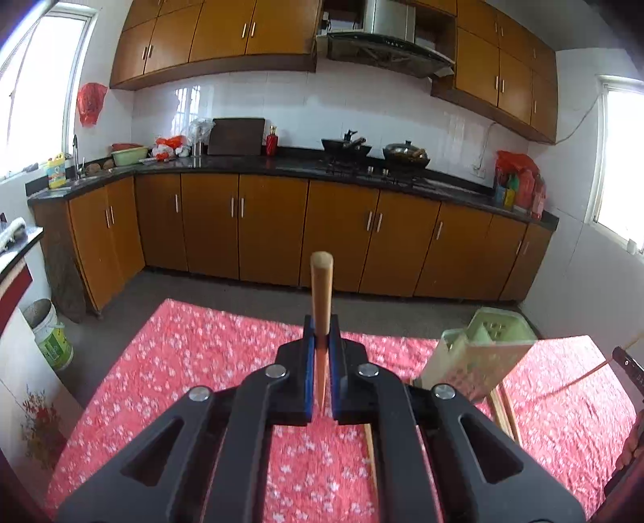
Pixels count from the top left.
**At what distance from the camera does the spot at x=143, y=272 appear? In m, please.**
1.47

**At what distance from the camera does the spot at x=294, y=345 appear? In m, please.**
0.10

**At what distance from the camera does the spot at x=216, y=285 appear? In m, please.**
1.52

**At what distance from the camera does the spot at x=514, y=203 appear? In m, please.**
1.51

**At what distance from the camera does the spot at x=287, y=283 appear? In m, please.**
1.53

